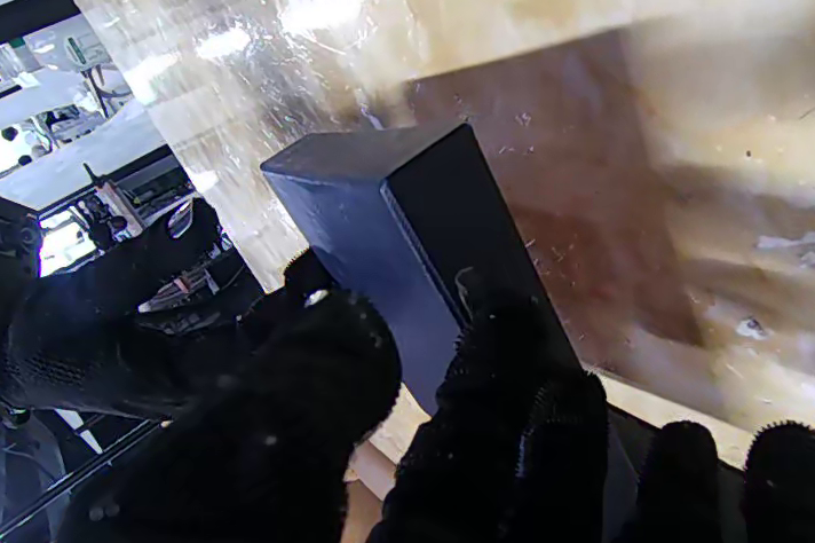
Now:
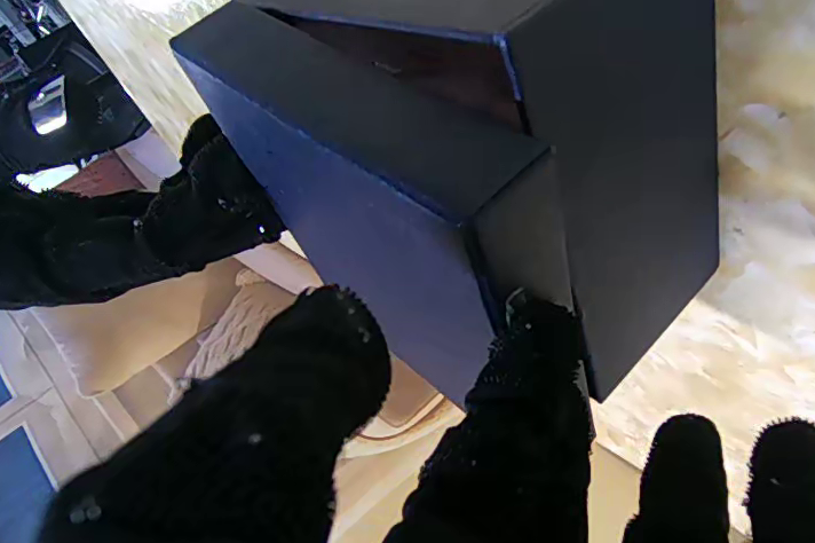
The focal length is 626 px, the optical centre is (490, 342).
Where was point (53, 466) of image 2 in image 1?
out of view
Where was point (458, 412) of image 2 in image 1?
out of view
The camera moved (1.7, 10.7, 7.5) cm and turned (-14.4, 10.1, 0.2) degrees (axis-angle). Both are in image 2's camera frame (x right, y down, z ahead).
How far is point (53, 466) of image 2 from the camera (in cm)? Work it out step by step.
Same point in image 1: out of view, so can't triangulate
Estimated depth ≈ 55.6 cm
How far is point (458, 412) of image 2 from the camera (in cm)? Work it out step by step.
Same point in image 1: out of view, so can't triangulate
Estimated depth ≈ 56.3 cm
